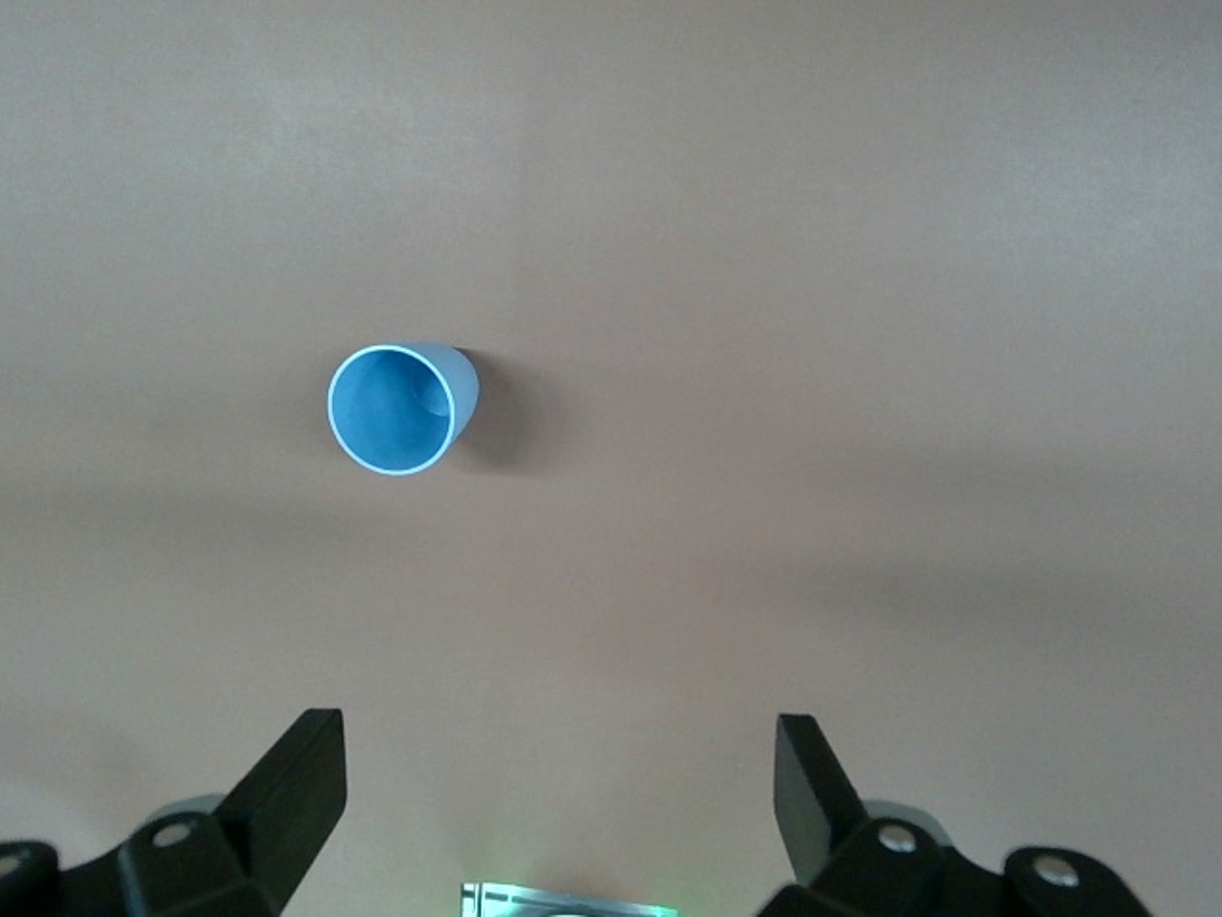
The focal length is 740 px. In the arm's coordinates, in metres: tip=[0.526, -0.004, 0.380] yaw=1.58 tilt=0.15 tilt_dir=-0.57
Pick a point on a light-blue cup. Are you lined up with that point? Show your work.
Light-blue cup: at (401, 400)
Spot straight below the gripper: (638, 418)
Offset right in the image ≈ -0.166 m
Offset up in the image ≈ 0.017 m
Image right, in the arm's axes = (cos(yaw), sin(yaw)) = (cos(1.58), sin(1.58)) = (-0.009, 1.000)
Image up, in the arm's axes = (-sin(yaw), cos(yaw)) = (-1.000, -0.009)
Move = offset right · image right + offset up · image up = -0.166 · (-0.009, 1.000) + 0.017 · (-1.000, -0.009) = (-0.016, -0.166) m
Target = tip + move = (0.526, -0.004) + (-0.016, -0.166) = (0.510, -0.170) m
Distance to move = √((-0.016)² + (-0.166)²) = 0.167 m
Lined up (within 0.02 m)? 0.167 ≥ 0.02, so no
